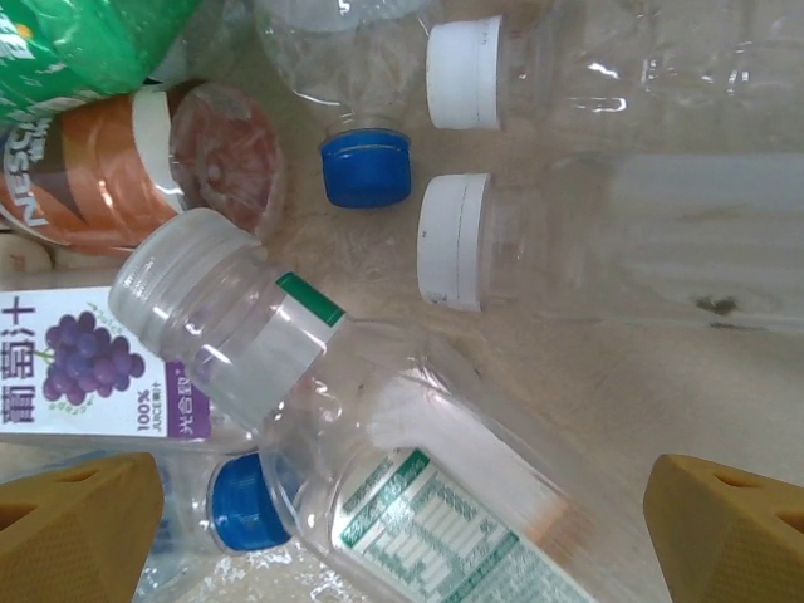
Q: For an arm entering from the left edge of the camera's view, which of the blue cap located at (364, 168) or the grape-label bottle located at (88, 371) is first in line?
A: the grape-label bottle
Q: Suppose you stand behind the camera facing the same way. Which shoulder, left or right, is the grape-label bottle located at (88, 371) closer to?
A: left
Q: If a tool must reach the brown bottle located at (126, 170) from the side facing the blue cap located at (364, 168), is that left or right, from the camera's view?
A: right
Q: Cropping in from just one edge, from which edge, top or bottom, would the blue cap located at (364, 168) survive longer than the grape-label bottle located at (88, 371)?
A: bottom
